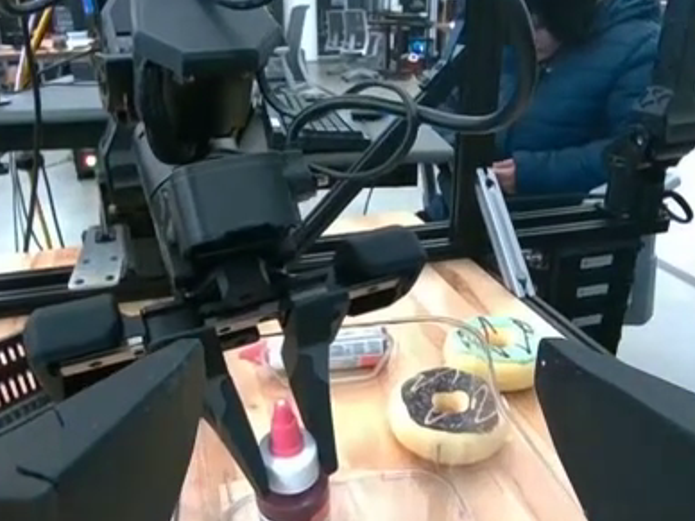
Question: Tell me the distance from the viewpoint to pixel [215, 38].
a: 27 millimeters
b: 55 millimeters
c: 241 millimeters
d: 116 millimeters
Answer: c

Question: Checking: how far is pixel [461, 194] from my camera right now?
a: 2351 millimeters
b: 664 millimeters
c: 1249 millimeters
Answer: b

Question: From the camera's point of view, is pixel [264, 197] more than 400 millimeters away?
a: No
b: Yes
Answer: a

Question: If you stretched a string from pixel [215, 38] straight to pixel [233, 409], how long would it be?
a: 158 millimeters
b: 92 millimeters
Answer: a

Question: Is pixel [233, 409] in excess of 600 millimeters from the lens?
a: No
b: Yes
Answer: a

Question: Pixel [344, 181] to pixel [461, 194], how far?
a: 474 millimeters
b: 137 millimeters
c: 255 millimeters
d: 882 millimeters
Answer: b

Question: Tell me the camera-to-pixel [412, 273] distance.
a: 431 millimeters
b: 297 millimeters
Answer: b

